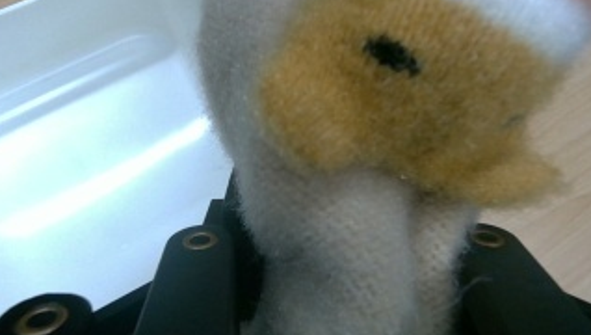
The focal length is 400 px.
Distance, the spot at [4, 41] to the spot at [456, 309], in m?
roughly 0.310 m

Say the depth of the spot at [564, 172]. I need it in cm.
28.6 cm.

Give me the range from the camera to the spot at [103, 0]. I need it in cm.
I'd say 27.4 cm.

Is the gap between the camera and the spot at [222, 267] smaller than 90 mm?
Yes

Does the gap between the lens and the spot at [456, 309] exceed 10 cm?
No

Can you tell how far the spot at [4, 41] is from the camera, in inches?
I'd estimate 10.4 in.

